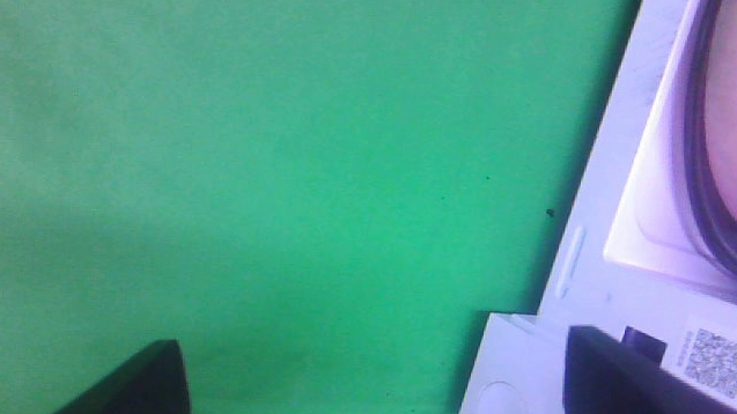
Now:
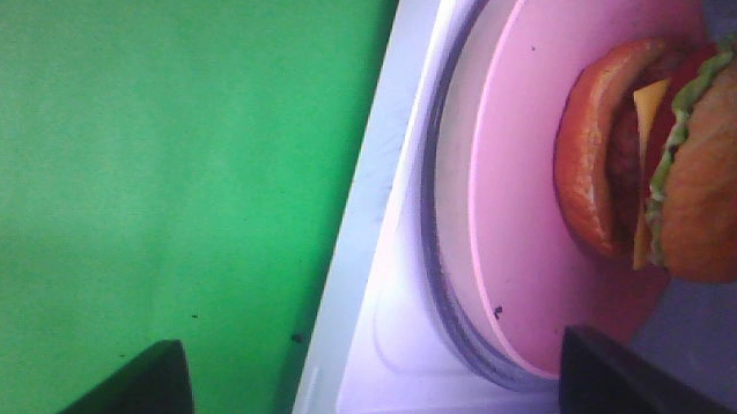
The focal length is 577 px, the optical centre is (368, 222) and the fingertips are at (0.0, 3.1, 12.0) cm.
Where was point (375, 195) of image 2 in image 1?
[644, 84]
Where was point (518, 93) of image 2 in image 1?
out of view
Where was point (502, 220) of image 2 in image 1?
out of view
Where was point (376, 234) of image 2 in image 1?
[646, 114]
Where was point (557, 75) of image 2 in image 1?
out of view
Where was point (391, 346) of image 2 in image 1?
[644, 216]
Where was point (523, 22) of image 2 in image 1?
out of view
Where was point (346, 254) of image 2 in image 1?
[612, 135]
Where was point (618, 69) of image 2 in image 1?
out of view
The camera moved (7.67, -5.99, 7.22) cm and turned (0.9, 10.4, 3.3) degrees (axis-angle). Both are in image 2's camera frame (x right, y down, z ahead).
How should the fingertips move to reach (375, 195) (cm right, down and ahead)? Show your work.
Same point in image 1: (644, 84)
Lens distortion: small
Corrected for the turn = (644, 84) rotated by (-0.9, -10.4, -3.3) degrees = (516, 90)
Parallax in x = 516 - 375 = 141 px
Pixels from centre = 516 - 368 = 148 px
Depth = (focal length · move right - pixels from centre · move ahead) / parallax = (577 · 7.67 - 148 · 7.22) / 141 = (4425.59 - 1068.56) / 141 = 3357.03 / 141 = 23.8 cm
Right of the camera = (x - centre x) · depth / focal length = (375 - 368) · 23.8 / 577 = 0.3 cm
Down from the camera = (y - centre y) · depth / focal length = (195 - 222) · 23.8 / 577 = -1.1 cm
Offset = (right, down, depth) - fingertips = (0.3, -1.1, 23.8) - (0.0, 3.1, 12.0) = (0.3, -4.2, 11.8) cm
Between the fingers? no
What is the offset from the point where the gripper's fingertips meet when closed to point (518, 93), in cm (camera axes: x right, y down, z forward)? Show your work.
Same point in image 1: out of view, so can't triangulate
Depth by eye ≈ 25.8 cm
Right of the camera = (x - centre x) · depth / focal length = (518 - 368) · 25.8 / 577 = 6.7 cm
Down from the camera = (y - centre y) · depth / focal length = (93 - 222) · 25.8 / 577 = -5.8 cm
Offset = (right, down, depth) - fingertips = (6.7, -5.8, 25.8) - (0.0, 3.1, 12.0) = (6.7, -8.9, 13.8) cm
Between the fingers? no
